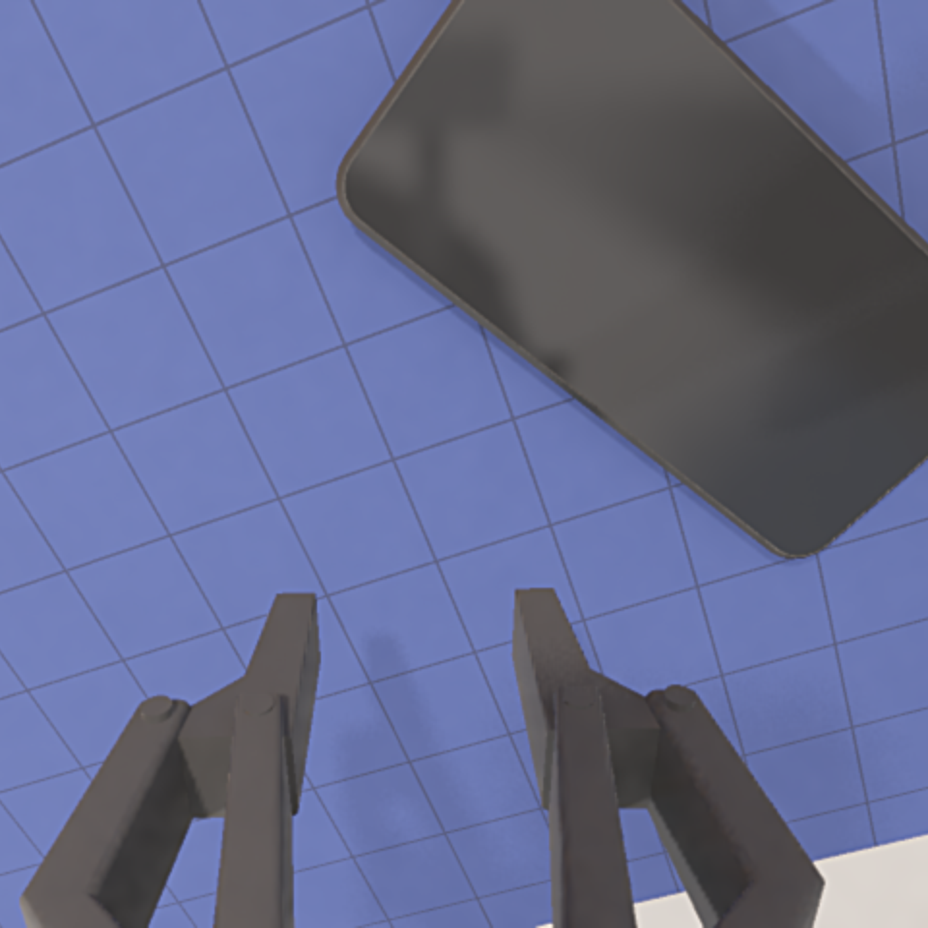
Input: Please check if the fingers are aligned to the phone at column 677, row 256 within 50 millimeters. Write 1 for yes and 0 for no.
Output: 0
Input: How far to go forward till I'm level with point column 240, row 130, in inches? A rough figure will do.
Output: 2 inches
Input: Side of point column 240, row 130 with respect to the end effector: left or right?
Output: left
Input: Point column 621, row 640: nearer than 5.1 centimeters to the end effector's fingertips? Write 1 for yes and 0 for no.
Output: 0
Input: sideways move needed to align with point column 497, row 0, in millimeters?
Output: right 16 millimeters
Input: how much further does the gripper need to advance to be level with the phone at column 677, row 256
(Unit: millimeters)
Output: 39 millimeters
